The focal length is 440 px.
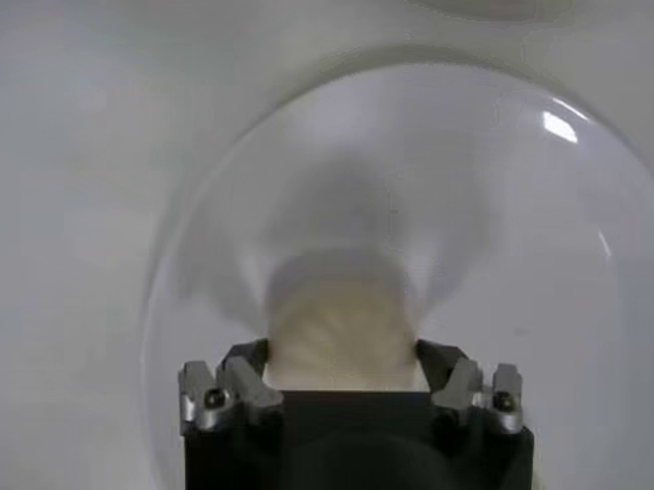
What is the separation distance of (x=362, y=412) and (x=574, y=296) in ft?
0.58

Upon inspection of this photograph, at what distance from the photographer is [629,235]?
0.26m

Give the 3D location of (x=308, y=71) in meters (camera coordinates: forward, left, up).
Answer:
(0.252, 0.011, 0.100)

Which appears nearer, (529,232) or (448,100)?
(448,100)

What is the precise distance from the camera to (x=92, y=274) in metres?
0.23

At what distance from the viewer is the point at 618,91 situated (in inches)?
10.81

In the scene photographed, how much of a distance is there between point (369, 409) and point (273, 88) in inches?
7.13

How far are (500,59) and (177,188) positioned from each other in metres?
0.21

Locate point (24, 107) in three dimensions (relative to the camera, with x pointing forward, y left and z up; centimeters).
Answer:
(23.3, 16.4, 7.5)

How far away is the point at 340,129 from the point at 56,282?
173 millimetres

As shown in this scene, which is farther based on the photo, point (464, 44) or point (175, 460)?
point (464, 44)

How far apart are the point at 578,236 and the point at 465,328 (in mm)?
89

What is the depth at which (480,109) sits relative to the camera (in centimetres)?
23.8

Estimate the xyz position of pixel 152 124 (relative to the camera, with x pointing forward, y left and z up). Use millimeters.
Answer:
(241, 97, 67)

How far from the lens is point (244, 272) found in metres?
0.23

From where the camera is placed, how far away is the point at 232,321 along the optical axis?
9.13 inches

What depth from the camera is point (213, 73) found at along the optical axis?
0.24 m

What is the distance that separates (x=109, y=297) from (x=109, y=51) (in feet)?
0.45

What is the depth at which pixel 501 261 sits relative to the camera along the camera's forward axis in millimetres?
257

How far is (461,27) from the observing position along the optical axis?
0.26 meters

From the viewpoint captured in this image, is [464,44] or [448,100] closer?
[448,100]
